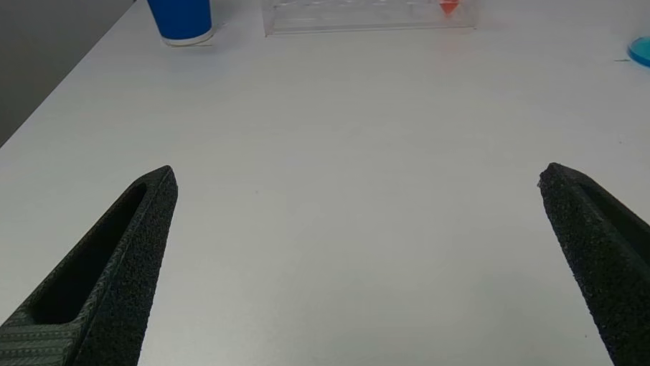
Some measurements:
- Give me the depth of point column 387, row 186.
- Roughly 32.7cm from the viewpoint.
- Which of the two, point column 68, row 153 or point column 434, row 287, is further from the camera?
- point column 68, row 153
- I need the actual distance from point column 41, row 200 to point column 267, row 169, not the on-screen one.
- Close to 16.6cm.
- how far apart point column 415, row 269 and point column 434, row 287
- Approximately 1.6cm.
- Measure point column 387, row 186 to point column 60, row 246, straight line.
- Straight line: 22.1cm.
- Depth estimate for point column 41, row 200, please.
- 33.7cm, roughly.
